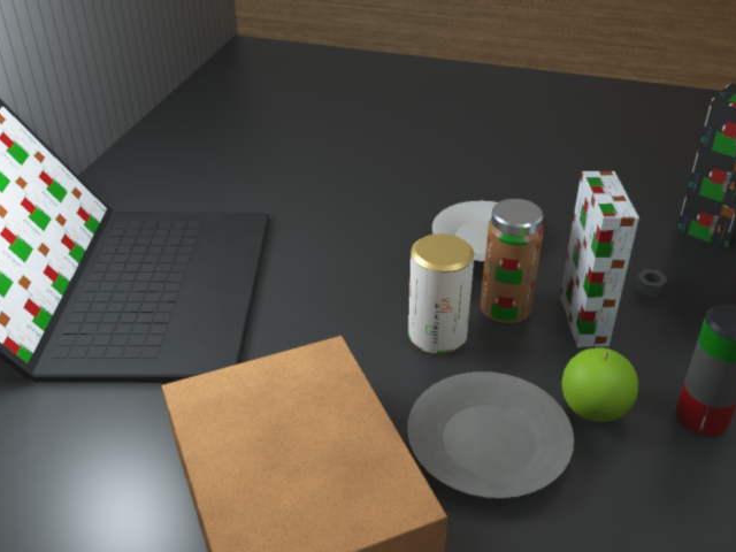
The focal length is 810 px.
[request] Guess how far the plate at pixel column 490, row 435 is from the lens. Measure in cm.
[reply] approximately 79.5 cm
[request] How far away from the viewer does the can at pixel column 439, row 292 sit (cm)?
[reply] approximately 83.7 cm
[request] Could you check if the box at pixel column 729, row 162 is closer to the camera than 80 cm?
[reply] no
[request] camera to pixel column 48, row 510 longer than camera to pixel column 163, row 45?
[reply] no
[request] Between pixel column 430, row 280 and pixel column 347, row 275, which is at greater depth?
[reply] pixel column 347, row 275
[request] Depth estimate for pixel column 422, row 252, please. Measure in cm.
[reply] approximately 84.0 cm
